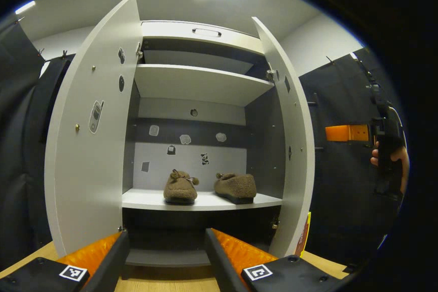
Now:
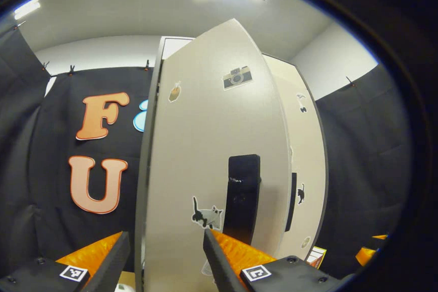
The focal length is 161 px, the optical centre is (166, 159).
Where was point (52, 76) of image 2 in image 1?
[46, 61]
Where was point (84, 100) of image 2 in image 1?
hidden
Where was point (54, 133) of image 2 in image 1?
[48, 108]
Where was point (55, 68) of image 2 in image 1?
[49, 54]
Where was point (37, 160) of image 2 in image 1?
[32, 131]
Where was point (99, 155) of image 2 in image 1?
hidden
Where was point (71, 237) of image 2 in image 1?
hidden
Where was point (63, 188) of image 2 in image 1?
hidden
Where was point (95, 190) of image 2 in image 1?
hidden
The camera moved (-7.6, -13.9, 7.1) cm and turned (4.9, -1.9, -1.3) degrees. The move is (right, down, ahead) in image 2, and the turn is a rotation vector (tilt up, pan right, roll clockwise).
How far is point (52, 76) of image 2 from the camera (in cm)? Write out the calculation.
Match in image 1: (46, 61)
Lens distortion: too large to triangulate
Estimated depth ≈ 77.3 cm
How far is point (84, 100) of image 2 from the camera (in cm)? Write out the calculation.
Match in image 1: hidden, so can't triangulate
Estimated depth ≈ 78.5 cm
